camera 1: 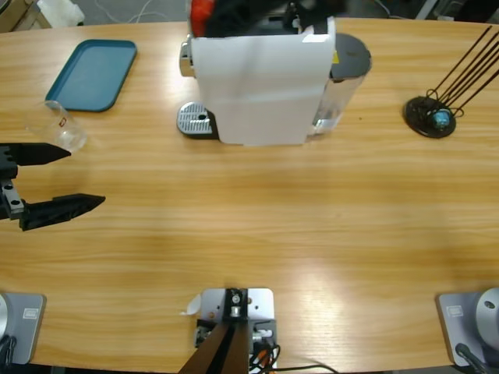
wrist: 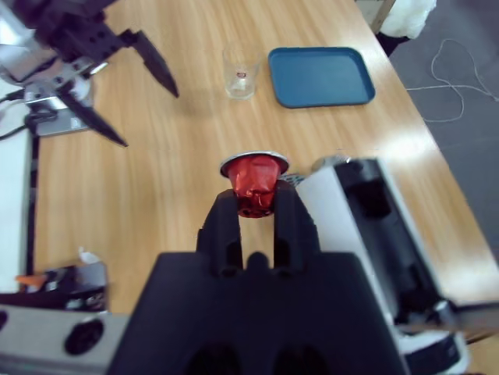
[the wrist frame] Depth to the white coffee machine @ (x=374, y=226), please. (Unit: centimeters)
About 19.9 centimetres.

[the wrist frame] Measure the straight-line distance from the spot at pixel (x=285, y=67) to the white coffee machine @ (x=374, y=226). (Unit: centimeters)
About 46.6 centimetres.

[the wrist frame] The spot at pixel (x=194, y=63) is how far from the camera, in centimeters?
About 51.5 centimetres.

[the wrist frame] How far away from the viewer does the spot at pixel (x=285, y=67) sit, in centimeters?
About 53.0 centimetres.

